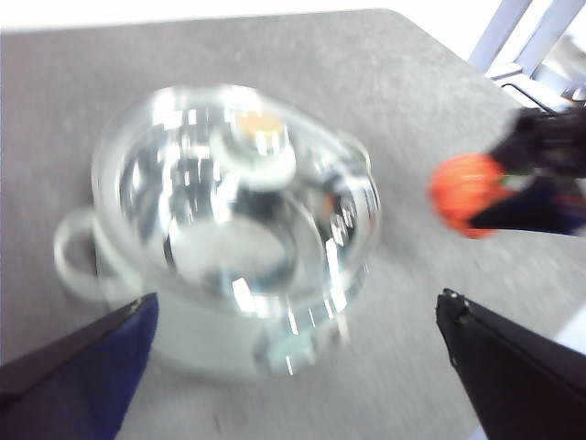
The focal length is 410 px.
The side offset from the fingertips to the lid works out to 3 in to the left.
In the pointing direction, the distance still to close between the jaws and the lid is 13 in.
